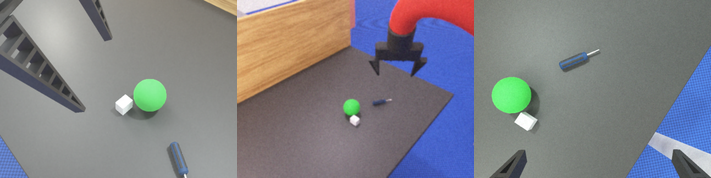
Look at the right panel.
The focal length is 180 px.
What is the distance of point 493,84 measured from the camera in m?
0.41

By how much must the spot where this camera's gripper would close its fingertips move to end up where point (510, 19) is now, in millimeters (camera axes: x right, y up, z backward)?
(-193, 208, -298)

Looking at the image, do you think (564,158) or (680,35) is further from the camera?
(680,35)

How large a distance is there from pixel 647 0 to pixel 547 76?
0.970 ft

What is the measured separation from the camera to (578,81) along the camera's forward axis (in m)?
0.42

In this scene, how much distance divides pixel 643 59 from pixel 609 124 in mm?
168

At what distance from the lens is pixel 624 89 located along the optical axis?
41.9cm

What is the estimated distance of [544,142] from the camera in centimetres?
40.5

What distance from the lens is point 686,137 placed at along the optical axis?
1.28 m

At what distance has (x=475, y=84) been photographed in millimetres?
413

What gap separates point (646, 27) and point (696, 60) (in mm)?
138

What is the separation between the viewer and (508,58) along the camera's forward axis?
42.0 cm

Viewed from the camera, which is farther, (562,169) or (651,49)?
(651,49)

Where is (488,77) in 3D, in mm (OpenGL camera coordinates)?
(-234, 27, -415)

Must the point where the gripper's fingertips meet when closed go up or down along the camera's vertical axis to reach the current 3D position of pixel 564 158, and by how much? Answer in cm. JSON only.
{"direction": "down", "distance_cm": 10.4}

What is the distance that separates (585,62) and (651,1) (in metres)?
0.21

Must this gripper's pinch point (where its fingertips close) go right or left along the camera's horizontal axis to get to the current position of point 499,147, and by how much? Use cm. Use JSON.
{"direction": "left", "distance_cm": 20.6}

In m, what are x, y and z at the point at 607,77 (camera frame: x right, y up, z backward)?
(0.034, 0.026, -0.420)

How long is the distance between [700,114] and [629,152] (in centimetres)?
111.6

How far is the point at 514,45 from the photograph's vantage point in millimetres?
423

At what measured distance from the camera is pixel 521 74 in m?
0.42

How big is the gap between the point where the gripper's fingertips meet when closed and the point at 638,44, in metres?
0.35

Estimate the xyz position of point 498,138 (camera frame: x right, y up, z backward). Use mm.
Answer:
(-205, -109, -404)

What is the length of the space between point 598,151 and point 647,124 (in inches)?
4.87
